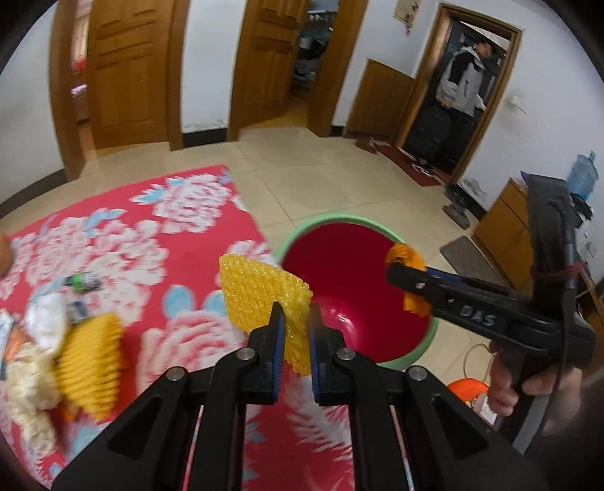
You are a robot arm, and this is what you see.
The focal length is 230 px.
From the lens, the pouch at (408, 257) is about 18 centimeters away.
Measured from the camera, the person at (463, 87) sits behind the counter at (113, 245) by 103 centimeters.
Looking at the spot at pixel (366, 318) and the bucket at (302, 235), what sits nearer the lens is the bucket at (302, 235).
